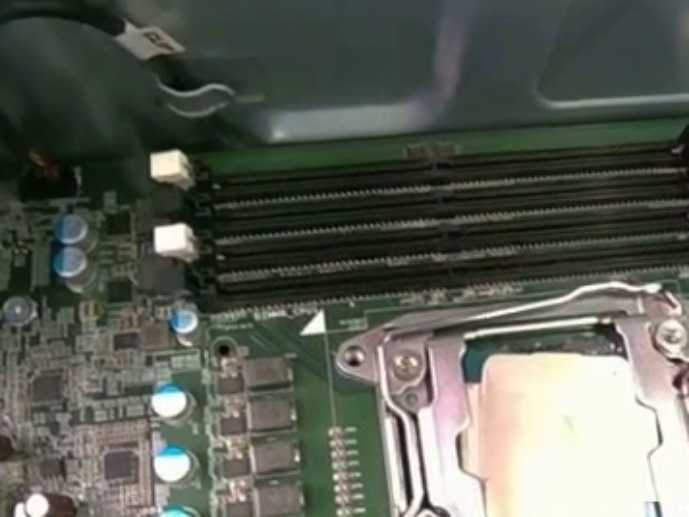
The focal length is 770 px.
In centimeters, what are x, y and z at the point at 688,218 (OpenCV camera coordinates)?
(9.4, -1.1, 20.4)

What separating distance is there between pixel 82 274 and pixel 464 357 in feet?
0.316

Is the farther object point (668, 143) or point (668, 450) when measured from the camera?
point (668, 143)

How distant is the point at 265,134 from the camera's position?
0.217m

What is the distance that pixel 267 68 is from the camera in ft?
0.633

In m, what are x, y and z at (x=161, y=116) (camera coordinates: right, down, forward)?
(-0.046, -0.036, 0.204)

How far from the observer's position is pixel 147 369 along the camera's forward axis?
19.3cm

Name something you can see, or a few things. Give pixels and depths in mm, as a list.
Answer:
- cpu cover [408, 415]: 183 mm

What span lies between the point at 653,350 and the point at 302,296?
0.091 metres

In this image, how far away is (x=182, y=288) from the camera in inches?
7.15

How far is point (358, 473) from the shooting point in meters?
0.183

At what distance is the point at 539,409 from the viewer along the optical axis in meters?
0.180

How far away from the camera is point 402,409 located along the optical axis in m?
0.184

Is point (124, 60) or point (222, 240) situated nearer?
point (124, 60)

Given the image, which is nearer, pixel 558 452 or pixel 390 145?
pixel 558 452

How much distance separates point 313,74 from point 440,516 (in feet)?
0.370

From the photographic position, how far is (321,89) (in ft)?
0.667

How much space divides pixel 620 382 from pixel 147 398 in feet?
0.382
